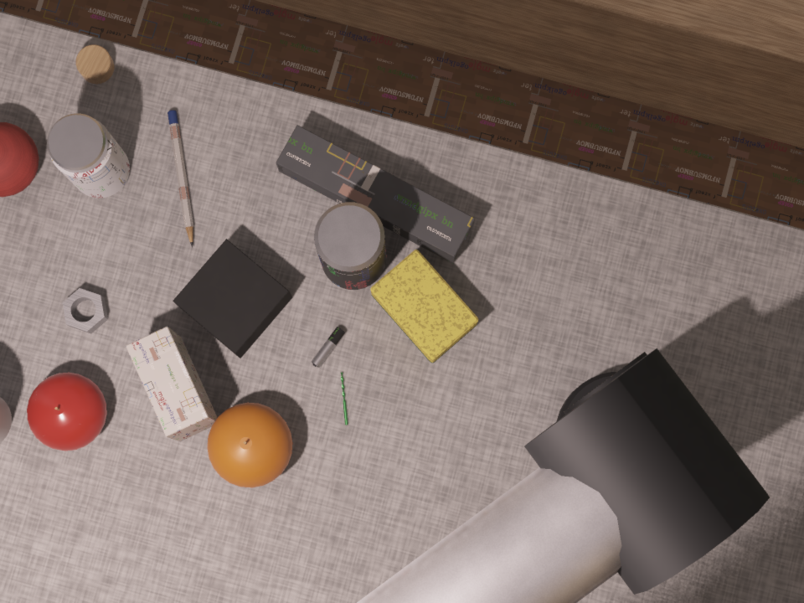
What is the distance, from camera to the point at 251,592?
1.477 meters

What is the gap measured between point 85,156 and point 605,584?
65.0 cm

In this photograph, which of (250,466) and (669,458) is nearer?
(669,458)

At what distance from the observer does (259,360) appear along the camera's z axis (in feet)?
4.953

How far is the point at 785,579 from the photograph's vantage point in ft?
4.847

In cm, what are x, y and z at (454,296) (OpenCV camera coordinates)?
(5.1, -0.5, 148.0)

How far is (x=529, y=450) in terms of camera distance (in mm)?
828

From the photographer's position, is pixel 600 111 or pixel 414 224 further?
pixel 600 111

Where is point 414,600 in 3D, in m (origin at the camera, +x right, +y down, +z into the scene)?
(0.006, 0.159, 0.803)

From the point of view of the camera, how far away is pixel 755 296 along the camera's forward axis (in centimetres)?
151.8

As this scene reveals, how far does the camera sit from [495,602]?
0.794 meters

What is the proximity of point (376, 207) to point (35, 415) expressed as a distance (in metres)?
0.386

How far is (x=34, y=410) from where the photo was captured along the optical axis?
1440 mm

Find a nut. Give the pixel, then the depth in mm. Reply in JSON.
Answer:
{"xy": [75, 301], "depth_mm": 1504}

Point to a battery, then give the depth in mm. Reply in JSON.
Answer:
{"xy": [327, 347], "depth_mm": 1501}

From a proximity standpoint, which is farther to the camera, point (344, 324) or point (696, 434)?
point (344, 324)

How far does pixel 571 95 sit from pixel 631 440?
66.28 inches

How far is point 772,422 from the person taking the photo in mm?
1499

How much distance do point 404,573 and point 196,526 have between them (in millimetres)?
698
